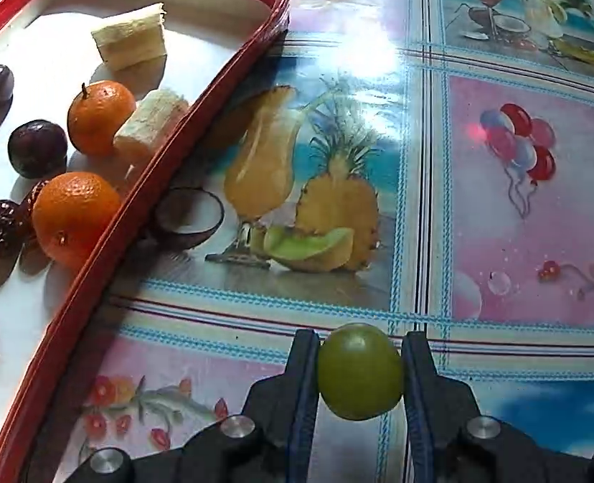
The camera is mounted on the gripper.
depth at the surface at (x=439, y=448) - 71 millimeters
far object the surface at (x=96, y=437) vs the surface at (x=583, y=237) - The surface at (x=583, y=237)
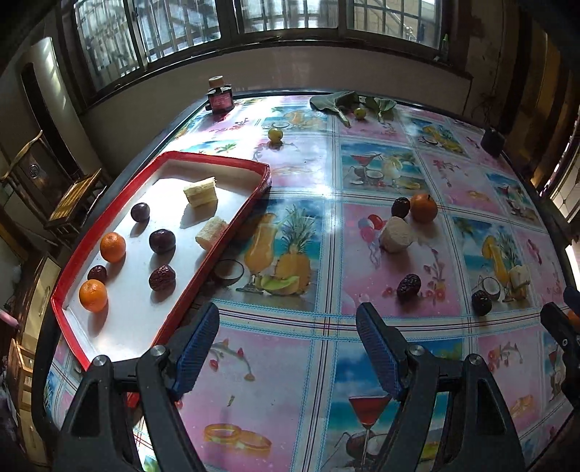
depth at the surface at (x=154, y=326) - 171 millimeters
far object the surface at (x=135, y=280) vs the surface at (x=272, y=148) - The surface at (x=272, y=148)
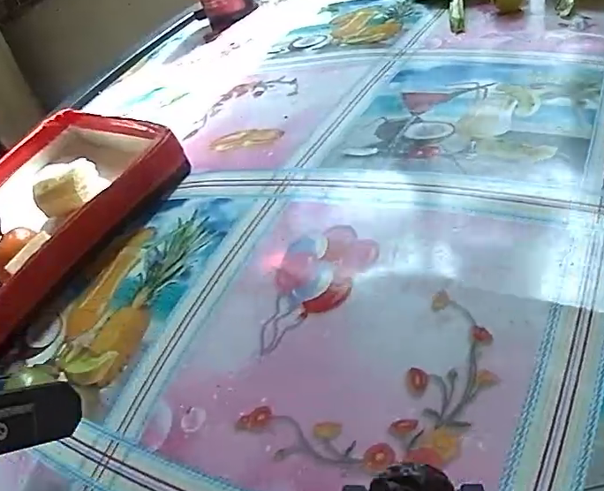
depth at the surface at (x=372, y=125) - 276 millimeters
far object the surface at (x=350, y=72) vs the surface at (x=139, y=480) - The surface at (x=350, y=72)
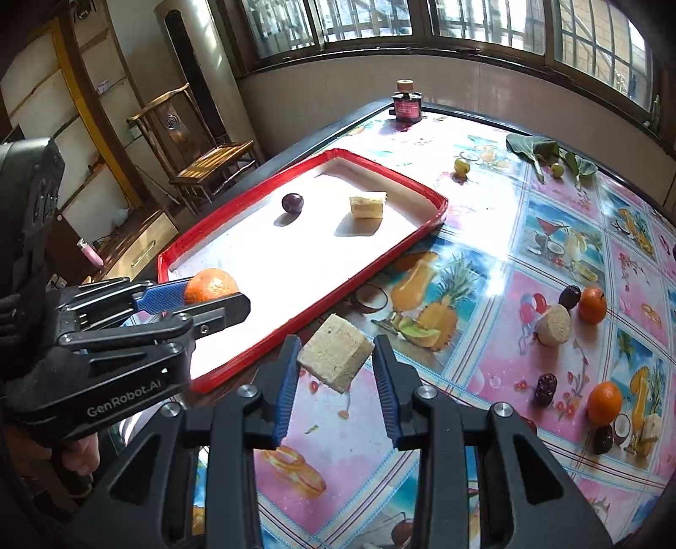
depth at the surface at (x=356, y=216) - 264 millimeters
far object the surface at (x=279, y=490) vs the surface at (x=183, y=134) - The surface at (x=183, y=134)
